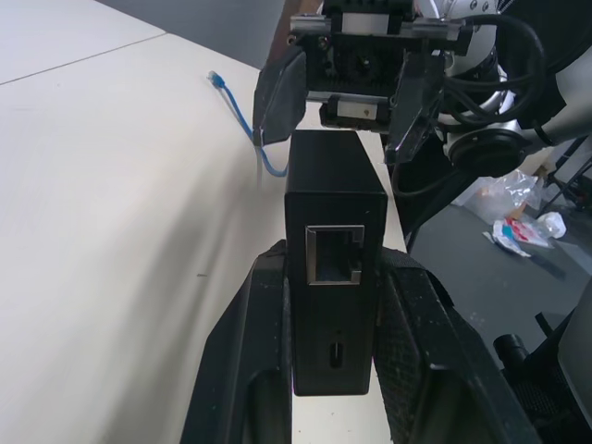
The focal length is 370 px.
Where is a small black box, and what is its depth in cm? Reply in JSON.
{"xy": [333, 267], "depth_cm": 7.9}
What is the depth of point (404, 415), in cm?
6.7
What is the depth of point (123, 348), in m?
0.175
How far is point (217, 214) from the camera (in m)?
0.277
